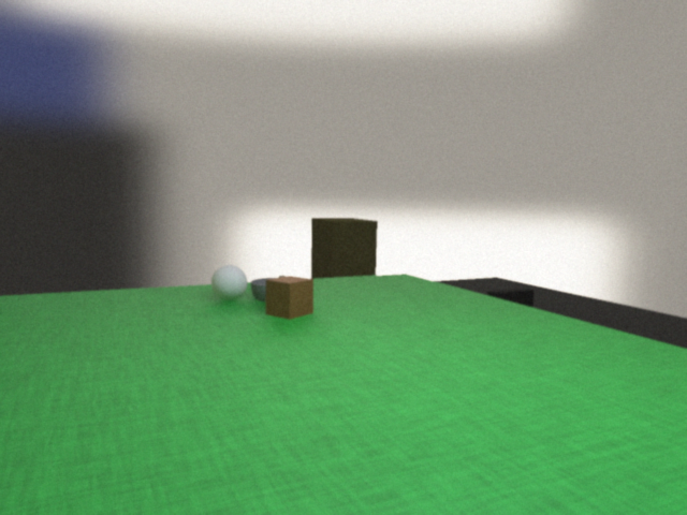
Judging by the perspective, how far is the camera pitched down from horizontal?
7 degrees

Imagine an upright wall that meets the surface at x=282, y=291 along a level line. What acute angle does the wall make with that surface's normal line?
90 degrees

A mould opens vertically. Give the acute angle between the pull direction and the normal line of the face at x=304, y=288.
90 degrees

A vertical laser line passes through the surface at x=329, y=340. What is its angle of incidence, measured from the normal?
0 degrees

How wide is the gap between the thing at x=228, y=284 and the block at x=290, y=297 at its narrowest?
10.4 centimetres

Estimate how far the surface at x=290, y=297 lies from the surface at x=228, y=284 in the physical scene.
17.1 centimetres

